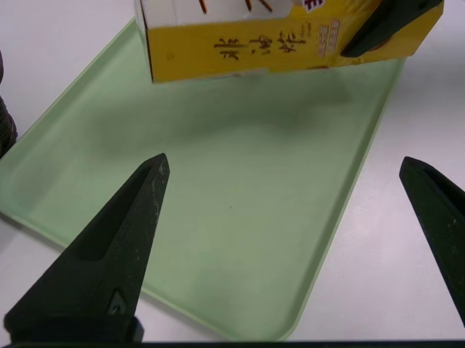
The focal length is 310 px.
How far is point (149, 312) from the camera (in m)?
0.232
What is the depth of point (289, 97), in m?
0.311
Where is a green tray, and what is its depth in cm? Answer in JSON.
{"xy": [263, 136], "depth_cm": 29.3}
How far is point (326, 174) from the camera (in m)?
0.285
